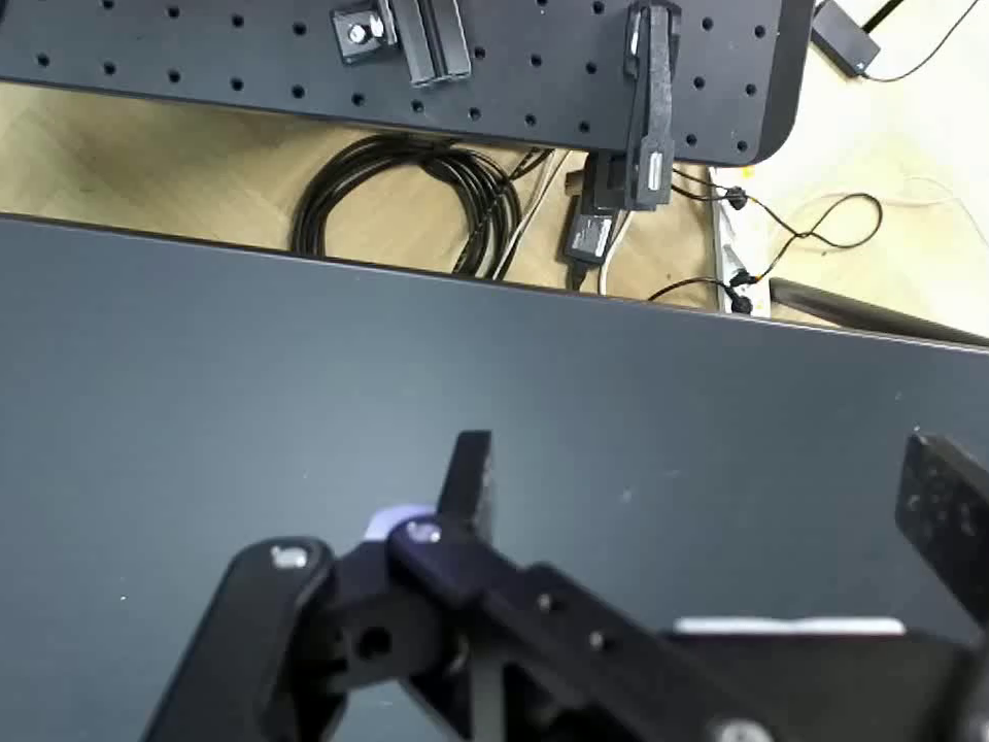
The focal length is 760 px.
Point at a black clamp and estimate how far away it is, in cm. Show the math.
Location: (427, 42)
Edges: (339, 43), (466, 43)
Size in pixels = 466 - 339 = 127 px
Actual size: about 6.2 cm
Distance = focal length * actual size / size in pixels = 760 * 6.2 / 127 = 37.1 cm
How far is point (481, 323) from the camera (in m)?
0.434
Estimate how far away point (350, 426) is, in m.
0.438
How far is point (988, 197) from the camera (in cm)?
129.0
